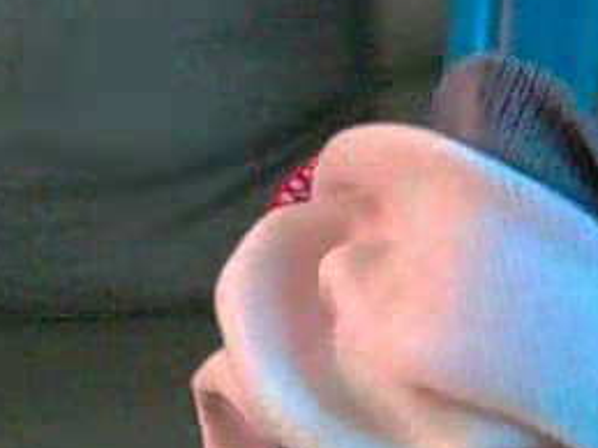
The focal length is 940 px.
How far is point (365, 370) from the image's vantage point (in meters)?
0.063

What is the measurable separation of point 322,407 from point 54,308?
86.8 cm

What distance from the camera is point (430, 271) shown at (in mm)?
61

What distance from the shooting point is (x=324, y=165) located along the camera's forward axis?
0.077 metres

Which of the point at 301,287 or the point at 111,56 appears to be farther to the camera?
the point at 111,56

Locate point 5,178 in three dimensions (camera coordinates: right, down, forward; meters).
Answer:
(-0.268, -0.040, 0.891)

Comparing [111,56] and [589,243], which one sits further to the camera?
[111,56]

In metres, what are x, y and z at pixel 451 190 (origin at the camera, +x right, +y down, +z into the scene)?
(0.010, -0.002, 0.063)

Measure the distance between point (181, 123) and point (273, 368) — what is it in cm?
83.7

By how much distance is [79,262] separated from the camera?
89.4cm

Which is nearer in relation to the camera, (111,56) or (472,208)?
(472,208)

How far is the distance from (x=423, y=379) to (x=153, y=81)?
84.9 centimetres

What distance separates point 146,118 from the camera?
2.908ft

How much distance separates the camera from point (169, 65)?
2.903 feet

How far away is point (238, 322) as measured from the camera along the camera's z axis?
68 millimetres

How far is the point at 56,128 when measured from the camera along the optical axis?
88.6 centimetres

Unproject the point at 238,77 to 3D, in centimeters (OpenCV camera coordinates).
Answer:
(-5.5, -13.7, 89.3)

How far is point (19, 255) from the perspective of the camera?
894mm

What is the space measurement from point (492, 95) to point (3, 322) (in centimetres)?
90.9

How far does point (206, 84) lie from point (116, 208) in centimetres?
14.4
